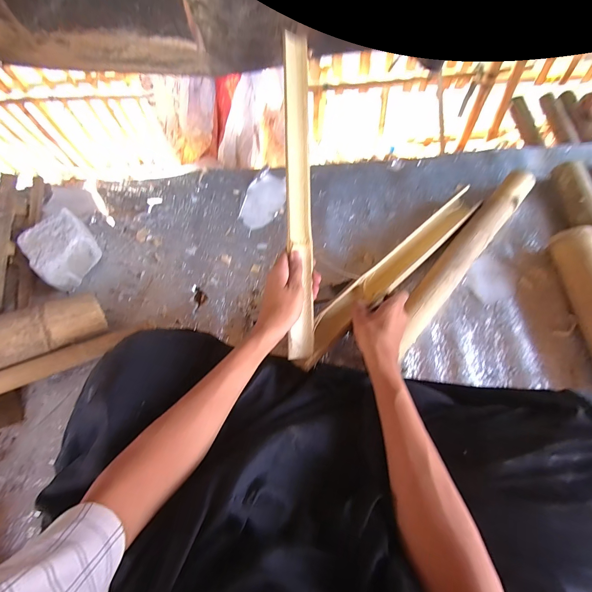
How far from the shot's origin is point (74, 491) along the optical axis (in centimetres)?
38.2

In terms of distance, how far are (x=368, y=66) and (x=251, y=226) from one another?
871 millimetres

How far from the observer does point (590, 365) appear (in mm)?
542

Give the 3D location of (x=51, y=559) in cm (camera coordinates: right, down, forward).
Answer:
(-19.2, 20.6, 25.1)

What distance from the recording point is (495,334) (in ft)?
1.923

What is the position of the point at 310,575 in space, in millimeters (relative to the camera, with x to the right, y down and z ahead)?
(15, 282, 322)

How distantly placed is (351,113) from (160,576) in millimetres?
1513

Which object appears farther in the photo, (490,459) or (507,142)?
(507,142)

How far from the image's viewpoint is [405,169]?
2.539 ft

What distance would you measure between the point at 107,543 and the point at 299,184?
49.6cm

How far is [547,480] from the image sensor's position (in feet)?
1.150

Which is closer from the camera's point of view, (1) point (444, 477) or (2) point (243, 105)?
(1) point (444, 477)

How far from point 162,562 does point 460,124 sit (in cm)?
156.0

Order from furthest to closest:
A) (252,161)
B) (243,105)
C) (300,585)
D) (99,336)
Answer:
(252,161)
(243,105)
(99,336)
(300,585)

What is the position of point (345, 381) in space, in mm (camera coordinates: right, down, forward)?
(75, 131, 491)

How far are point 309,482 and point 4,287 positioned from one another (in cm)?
69.3

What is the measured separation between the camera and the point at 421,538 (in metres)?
0.323

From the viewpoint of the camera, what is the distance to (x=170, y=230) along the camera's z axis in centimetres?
73.7

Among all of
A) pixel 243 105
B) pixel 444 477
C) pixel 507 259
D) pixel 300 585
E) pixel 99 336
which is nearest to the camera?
pixel 300 585

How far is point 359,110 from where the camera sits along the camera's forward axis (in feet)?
4.379

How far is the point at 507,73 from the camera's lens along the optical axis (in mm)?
1135

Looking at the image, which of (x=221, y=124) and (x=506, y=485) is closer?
(x=506, y=485)

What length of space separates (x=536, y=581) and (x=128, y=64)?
4.818 feet
